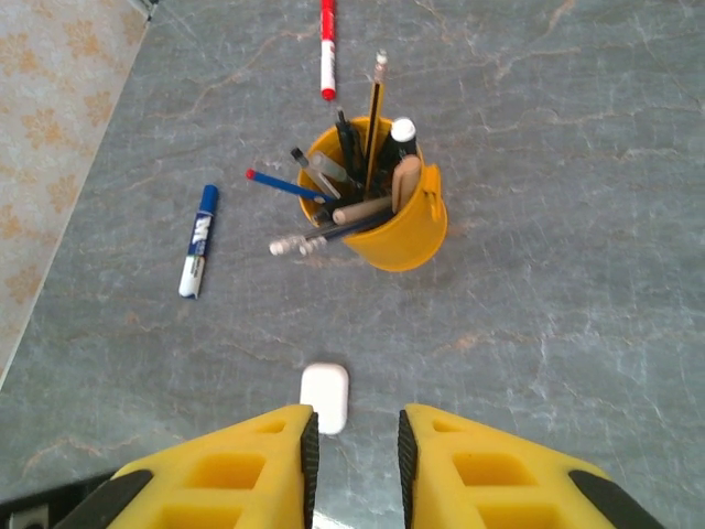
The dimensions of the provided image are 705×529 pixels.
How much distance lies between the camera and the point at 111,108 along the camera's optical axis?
67.2cm

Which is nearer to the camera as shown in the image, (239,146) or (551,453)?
(551,453)

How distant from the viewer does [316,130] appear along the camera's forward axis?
47.1cm

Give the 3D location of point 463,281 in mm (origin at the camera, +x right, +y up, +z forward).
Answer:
(93, -18, 379)

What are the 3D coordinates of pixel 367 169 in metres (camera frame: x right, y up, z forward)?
(0.008, 0.072, 0.339)

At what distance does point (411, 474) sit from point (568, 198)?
34.6 centimetres

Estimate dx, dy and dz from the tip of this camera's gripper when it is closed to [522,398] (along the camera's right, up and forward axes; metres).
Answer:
(0.132, -0.074, 0.248)

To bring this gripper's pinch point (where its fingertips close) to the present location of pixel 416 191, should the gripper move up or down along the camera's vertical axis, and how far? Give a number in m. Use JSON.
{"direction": "up", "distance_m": 0.082}

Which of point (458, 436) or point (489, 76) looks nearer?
point (458, 436)

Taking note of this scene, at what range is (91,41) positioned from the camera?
62.3 cm

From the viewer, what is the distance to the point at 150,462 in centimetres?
6.6

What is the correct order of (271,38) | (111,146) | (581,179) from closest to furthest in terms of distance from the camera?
(581,179) < (271,38) < (111,146)

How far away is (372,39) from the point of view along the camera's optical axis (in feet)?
1.555

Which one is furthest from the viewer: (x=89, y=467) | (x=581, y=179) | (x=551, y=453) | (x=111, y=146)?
(x=111, y=146)

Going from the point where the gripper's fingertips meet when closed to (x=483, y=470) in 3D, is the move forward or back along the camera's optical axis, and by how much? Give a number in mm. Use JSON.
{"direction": "back", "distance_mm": 23}

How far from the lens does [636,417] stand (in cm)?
31.3

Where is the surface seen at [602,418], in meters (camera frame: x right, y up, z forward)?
(0.184, -0.118, 0.320)

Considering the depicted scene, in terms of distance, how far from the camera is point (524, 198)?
0.377 m

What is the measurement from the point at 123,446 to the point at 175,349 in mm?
118

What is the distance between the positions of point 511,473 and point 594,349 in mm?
311

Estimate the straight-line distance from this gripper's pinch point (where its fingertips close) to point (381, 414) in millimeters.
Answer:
301

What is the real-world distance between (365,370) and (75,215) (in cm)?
45.8

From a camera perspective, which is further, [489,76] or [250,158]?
[250,158]

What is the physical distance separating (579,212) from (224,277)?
0.354 m

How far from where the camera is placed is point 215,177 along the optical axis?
1.656ft

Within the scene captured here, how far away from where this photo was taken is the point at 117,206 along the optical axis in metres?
0.551

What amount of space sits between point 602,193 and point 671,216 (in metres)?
0.052
